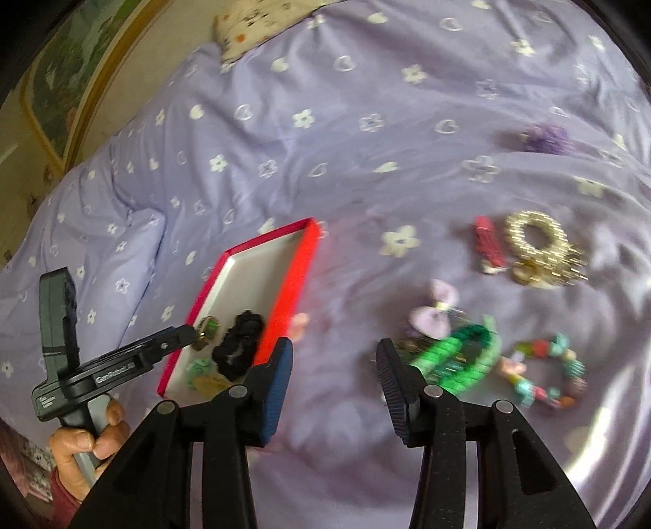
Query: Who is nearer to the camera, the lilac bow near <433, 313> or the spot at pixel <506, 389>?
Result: The spot at pixel <506, 389>
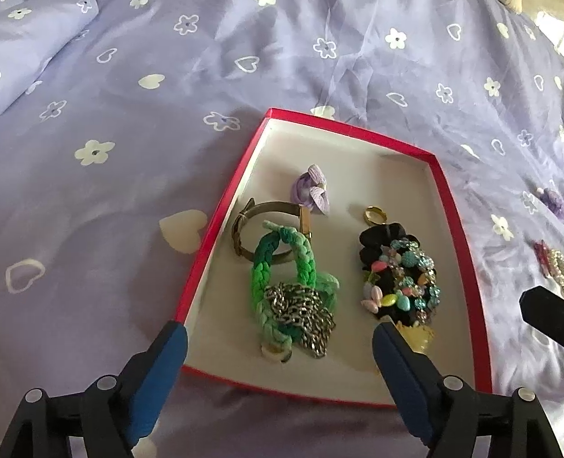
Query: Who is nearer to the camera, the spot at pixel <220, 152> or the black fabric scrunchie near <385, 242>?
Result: The black fabric scrunchie near <385, 242>
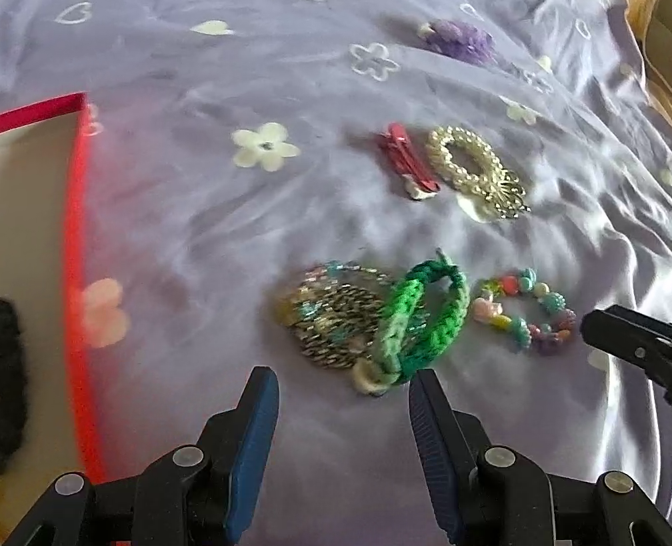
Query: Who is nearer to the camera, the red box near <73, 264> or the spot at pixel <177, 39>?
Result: The red box near <73, 264>
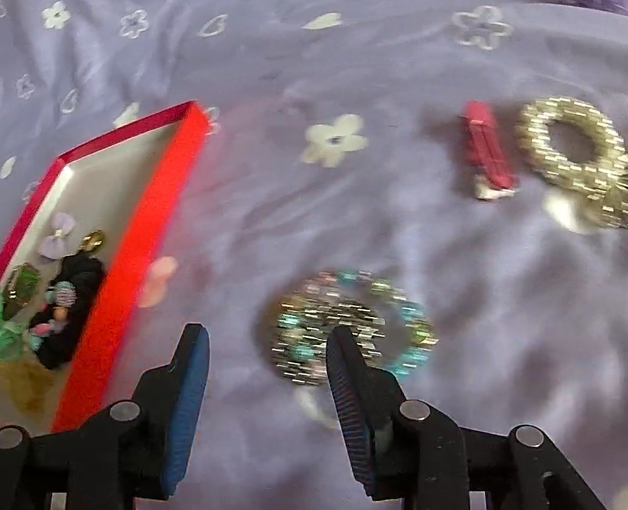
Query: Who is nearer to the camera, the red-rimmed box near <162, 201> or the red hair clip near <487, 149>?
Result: The red hair clip
